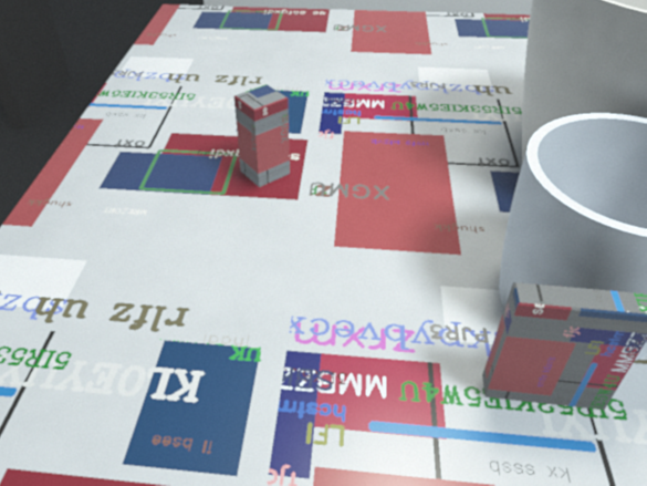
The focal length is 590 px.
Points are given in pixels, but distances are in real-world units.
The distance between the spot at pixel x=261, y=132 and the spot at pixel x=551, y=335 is 20.8 cm.
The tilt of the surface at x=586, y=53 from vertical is 6 degrees.
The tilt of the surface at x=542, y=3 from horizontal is 86 degrees.
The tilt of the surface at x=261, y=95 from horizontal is 0 degrees.
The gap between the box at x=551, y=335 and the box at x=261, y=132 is 18.7 cm.
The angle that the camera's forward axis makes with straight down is 47 degrees.
